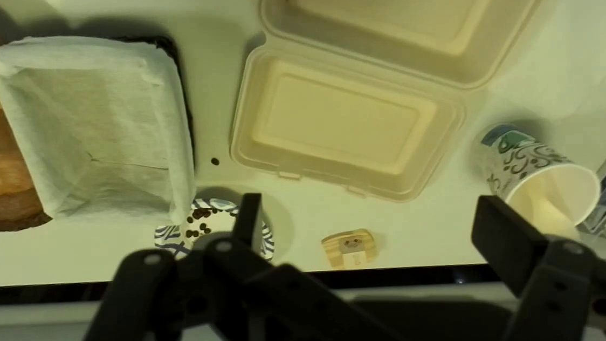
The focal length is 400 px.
Prompt: Find the depth of the spot at <23, 107>.
A. 34.3 cm B. 59.2 cm
Response: A. 34.3 cm

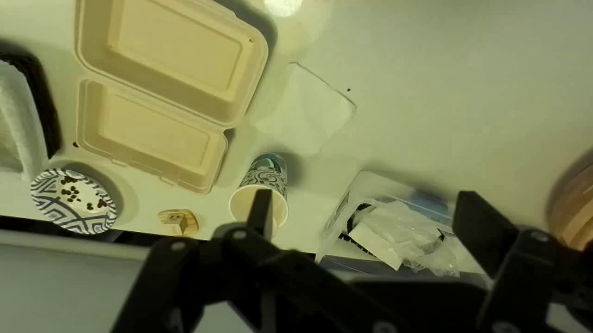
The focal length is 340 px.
Prompt: Find the depth of the spot at <442, 52>.
A. 30.9 cm B. 45.7 cm
Response: B. 45.7 cm

